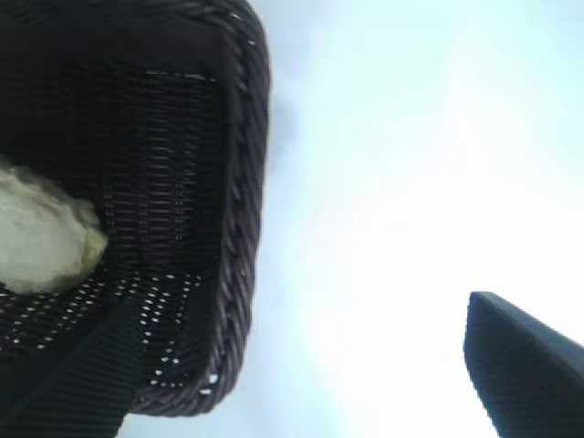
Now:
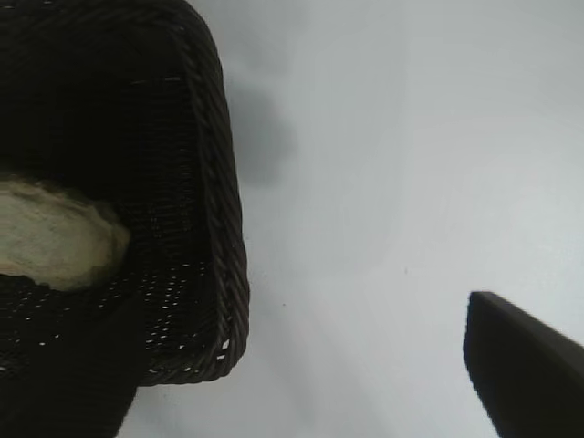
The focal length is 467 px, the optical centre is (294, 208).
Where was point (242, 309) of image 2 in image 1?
[240, 344]
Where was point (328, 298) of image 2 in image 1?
[315, 336]
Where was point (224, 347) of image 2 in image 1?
[211, 381]
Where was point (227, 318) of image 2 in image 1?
[221, 352]
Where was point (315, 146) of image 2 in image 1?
[331, 175]
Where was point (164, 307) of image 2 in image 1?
[142, 322]
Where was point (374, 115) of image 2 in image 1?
[398, 155]
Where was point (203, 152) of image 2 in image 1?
[233, 168]
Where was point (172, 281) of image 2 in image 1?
[152, 293]
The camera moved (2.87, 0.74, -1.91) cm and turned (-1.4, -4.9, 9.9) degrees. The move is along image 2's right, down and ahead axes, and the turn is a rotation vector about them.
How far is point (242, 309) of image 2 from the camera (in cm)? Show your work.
Match in image 1: (240, 344)
Lens distortion: small
Corrected for the turn = (240, 344) rotated by (1.4, 4.9, -9.9) degrees = (303, 335)
Disparity in x = 303 - 242 = 61 px
Pixels from centre = 303 - 294 = 9 px
Depth = (focal length * move right - pixels from centre * move ahead) / disparity = (467 * 2.87 - 9 * (-1.91)) / 61 = (1340.29 - (-17.19)) / 61 = 1357.48 / 61 = 22.3 cm
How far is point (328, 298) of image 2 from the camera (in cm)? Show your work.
Match in image 1: (315, 336)
Lens distortion: small
Corrected for the turn = (315, 336) rotated by (1.4, 4.9, -9.9) degrees = (376, 316)
Disparity in x = 376 - 328 = 48 px
Pixels from centre = 376 - 294 = 82 px
Depth = (focal length * move right - pixels from centre * move ahead) / disparity = (467 * 2.87 - 82 * (-1.91)) / 48 = (1340.29 - (-156.62)) / 48 = 1496.91 / 48 = 31.2 cm
